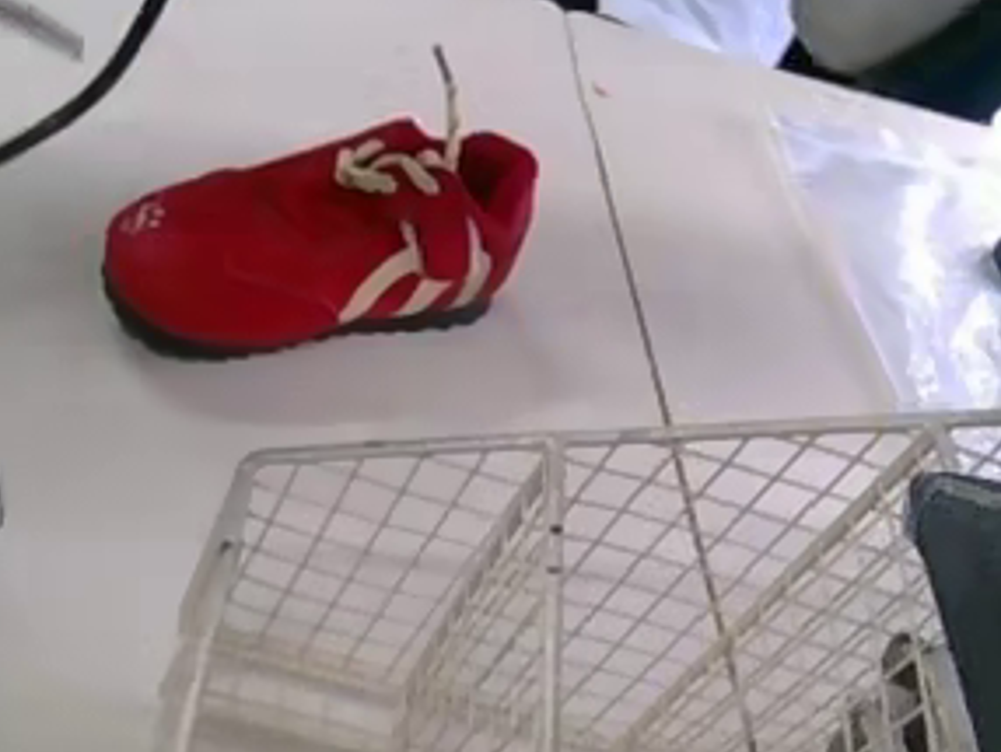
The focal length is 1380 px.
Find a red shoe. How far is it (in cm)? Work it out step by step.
Pixel: (376, 232)
Edges: (107, 268), (530, 210)
Apparent span = √((530 − 107)² + (268 − 210)²) = 427 px
Real span ≈ 14.7 cm
Distance = focal length × real span ÷ apparent span = 1380 × 14.7 ÷ 427 = 47.5 cm
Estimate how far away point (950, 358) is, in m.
0.576
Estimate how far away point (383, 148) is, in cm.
45.5
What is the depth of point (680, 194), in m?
0.598
